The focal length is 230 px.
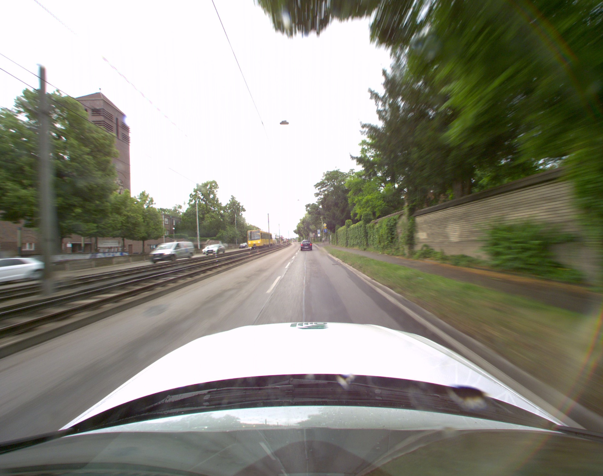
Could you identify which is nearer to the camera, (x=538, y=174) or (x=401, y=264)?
(x=538, y=174)

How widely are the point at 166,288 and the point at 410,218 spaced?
12242 millimetres

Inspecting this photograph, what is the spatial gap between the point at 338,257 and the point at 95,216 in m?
23.8

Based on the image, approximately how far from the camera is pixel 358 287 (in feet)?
23.5

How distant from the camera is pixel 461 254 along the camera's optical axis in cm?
902

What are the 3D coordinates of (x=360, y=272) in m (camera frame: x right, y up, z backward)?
(2.30, -1.49, -9.58)

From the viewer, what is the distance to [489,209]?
771 cm

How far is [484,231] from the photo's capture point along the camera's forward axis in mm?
7442

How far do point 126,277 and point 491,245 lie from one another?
15194 millimetres

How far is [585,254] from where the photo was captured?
16.2 ft

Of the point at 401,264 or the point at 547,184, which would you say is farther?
the point at 401,264

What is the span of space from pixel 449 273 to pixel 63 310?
1113 cm

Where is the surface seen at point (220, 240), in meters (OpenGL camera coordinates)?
(-21.72, -1.00, -57.75)

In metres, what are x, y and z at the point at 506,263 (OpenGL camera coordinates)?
(5.91, -0.77, -6.63)

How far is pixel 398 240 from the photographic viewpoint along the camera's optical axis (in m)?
14.6

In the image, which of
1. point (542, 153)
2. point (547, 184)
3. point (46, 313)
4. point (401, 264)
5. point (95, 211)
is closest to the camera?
point (542, 153)

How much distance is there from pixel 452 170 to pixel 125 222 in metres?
43.4

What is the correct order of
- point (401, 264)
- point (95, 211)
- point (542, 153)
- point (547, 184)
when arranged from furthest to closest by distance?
point (95, 211) → point (401, 264) → point (547, 184) → point (542, 153)

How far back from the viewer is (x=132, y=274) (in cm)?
1132

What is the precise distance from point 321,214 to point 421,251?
3116 centimetres

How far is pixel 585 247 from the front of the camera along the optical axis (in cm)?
492

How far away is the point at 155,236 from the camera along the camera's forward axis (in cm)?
4045

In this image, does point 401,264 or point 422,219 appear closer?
point 401,264
